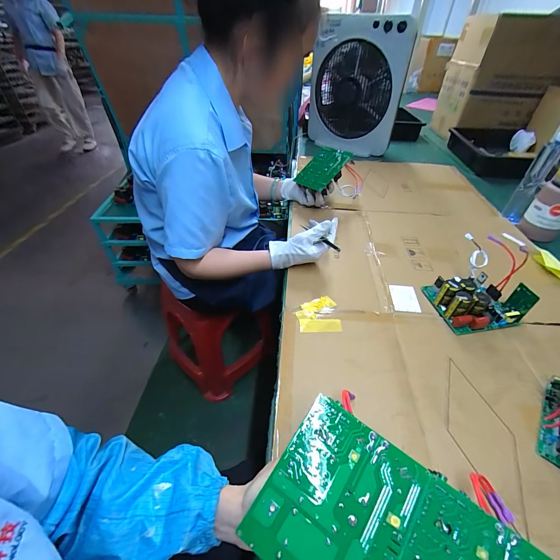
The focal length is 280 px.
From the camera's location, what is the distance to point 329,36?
3.830 feet

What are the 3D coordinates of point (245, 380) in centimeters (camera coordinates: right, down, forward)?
(-14.1, 40.6, 112.9)

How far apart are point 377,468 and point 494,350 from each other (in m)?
0.36

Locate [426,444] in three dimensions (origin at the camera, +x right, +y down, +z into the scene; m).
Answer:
(0.193, 0.218, 0.364)

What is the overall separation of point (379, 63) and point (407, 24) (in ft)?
0.45

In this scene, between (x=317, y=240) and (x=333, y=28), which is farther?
(x=333, y=28)

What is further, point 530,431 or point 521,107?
point 521,107

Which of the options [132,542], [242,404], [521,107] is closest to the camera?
[132,542]

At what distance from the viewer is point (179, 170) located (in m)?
0.50

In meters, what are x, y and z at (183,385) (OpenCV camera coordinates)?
(-0.394, 0.431, 1.148)

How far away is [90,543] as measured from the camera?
26.6cm

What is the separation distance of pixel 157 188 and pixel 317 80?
1.16 metres

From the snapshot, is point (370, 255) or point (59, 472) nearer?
point (59, 472)

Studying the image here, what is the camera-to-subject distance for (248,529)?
238 mm

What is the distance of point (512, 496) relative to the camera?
0.32 meters

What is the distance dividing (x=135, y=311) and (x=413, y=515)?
5.191ft

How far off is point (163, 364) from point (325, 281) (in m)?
0.89

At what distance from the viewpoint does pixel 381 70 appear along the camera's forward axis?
1.07m

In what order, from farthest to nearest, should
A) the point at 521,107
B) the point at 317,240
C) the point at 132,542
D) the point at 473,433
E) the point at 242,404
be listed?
the point at 521,107
the point at 242,404
the point at 317,240
the point at 473,433
the point at 132,542

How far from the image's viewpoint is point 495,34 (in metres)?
1.14

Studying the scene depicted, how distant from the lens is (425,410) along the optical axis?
0.40 m

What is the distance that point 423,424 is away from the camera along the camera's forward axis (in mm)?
382

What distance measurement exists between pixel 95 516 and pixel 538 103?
193.1cm
